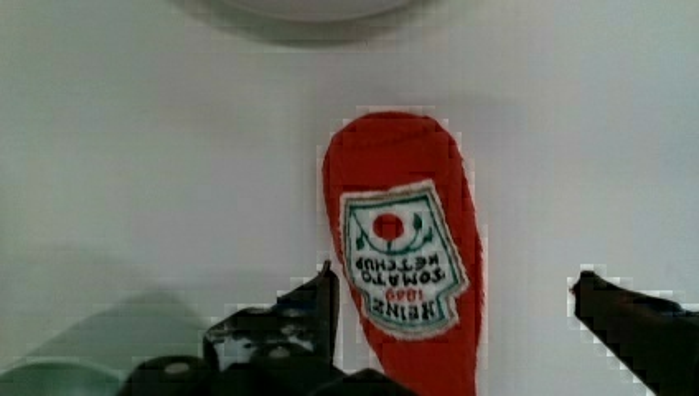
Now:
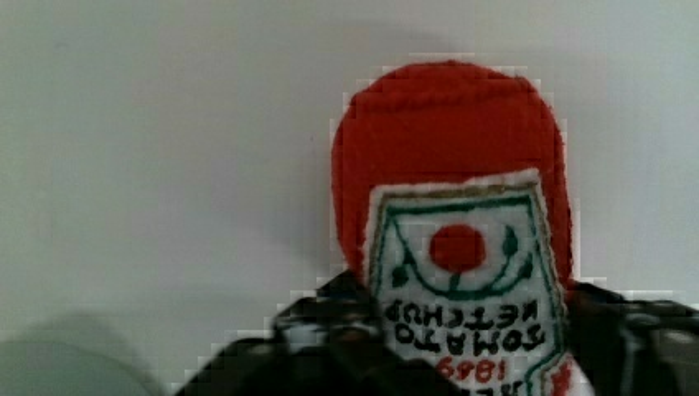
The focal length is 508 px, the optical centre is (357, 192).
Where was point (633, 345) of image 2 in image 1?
on the gripper
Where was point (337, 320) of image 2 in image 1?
on the gripper
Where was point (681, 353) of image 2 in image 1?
on the gripper
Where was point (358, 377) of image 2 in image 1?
on the gripper
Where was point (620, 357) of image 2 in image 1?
on the gripper
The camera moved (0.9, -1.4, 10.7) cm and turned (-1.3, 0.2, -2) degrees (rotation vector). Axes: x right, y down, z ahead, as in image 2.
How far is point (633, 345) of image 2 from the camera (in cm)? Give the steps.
In image 1: it moves with the camera, so can't triangulate
Depth: about 11.9 cm
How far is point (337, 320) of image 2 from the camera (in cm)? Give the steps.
In image 1: it moves with the camera, so can't triangulate
Depth: about 12.1 cm
